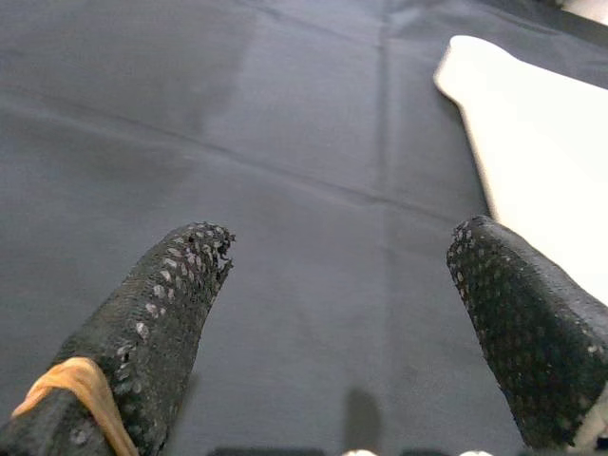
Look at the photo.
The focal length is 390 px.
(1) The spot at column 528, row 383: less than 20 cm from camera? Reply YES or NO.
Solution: YES
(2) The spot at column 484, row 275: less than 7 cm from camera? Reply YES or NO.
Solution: NO
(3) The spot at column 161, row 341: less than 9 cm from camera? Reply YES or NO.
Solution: YES
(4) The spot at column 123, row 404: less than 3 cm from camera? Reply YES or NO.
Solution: NO
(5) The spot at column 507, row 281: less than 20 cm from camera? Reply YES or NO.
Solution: YES
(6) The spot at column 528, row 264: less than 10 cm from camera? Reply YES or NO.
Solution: YES
